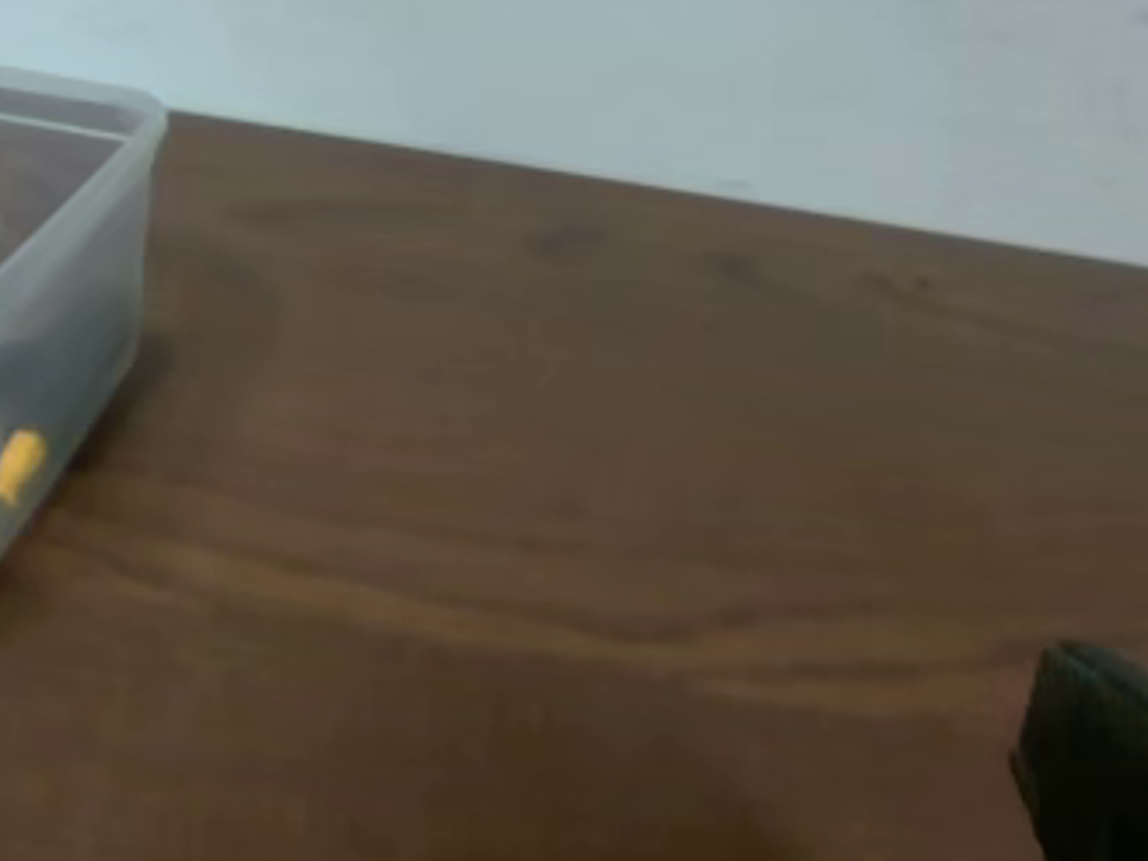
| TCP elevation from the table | 16.9 cm |
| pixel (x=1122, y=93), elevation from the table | 9.3 cm |
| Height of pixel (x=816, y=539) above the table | 0.0 cm |
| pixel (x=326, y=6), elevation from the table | 7.6 cm |
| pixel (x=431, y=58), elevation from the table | 5.7 cm |
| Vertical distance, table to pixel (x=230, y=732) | 0.0 cm |
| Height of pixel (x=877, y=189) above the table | 2.2 cm |
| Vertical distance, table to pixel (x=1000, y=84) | 8.8 cm |
